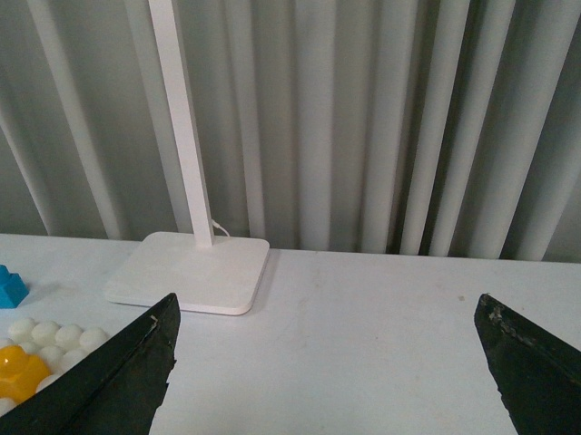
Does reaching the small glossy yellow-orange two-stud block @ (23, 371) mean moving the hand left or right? left
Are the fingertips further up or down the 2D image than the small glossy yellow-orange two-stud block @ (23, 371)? up
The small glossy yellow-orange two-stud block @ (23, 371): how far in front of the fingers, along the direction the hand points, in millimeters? 138
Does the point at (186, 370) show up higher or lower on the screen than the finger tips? lower
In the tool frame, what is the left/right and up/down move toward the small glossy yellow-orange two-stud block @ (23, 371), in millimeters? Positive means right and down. (-253, 212)
